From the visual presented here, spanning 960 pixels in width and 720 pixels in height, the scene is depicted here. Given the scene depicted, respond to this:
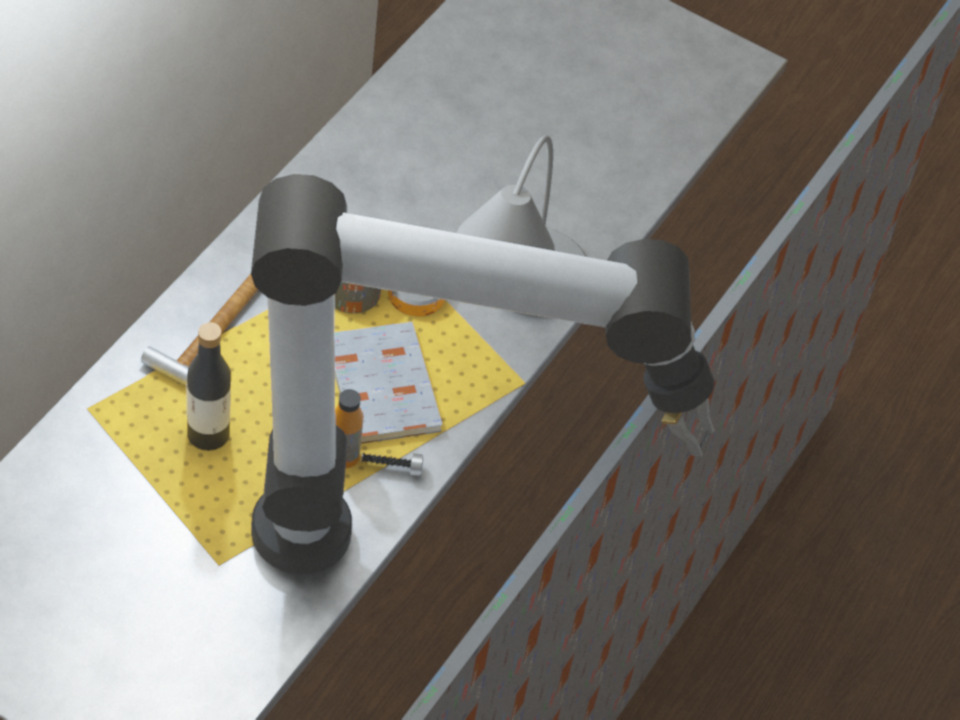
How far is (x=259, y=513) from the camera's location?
10.753 feet

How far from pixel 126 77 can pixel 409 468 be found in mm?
803

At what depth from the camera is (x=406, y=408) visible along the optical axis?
3429 millimetres

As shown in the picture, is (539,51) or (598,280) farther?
(539,51)

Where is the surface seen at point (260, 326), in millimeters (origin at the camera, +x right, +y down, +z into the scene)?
(-318, -48, 3516)

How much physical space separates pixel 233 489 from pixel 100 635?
28.8 centimetres

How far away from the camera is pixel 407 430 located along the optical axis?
11.195 feet

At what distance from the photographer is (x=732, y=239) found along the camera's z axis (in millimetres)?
4737

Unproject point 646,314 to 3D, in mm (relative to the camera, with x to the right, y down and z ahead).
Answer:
(199, -54, 2897)

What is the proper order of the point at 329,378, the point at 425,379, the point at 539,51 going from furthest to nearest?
the point at 539,51 > the point at 425,379 > the point at 329,378

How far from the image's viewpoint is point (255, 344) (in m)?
3.495

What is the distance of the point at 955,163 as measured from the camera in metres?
4.919

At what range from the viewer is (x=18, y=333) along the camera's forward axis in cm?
381.3

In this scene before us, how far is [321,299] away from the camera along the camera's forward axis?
2.816 metres

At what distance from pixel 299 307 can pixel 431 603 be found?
4.596 ft

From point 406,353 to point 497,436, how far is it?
92.7 centimetres

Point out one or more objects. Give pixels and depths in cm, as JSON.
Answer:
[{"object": "book", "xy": [387, 381], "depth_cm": 345.5}, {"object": "bolt", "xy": [400, 462], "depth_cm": 336.8}]

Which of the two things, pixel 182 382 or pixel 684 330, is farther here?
pixel 182 382
